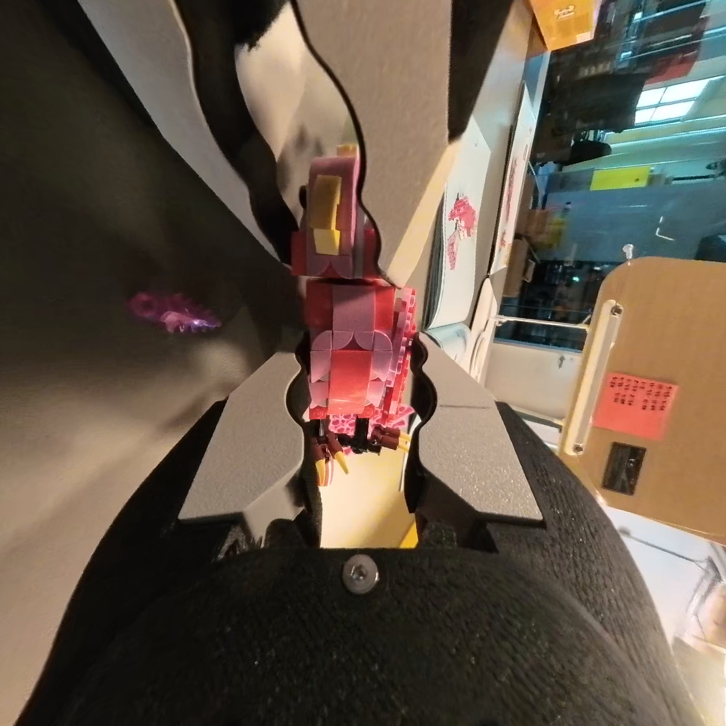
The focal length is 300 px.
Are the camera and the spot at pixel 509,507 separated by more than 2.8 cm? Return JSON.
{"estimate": true}
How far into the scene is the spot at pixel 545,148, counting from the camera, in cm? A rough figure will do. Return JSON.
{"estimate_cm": 356}
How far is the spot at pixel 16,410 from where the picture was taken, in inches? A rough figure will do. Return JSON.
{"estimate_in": 3}
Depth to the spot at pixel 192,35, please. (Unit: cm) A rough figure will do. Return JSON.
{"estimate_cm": 6}
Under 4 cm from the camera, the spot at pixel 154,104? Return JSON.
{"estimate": false}
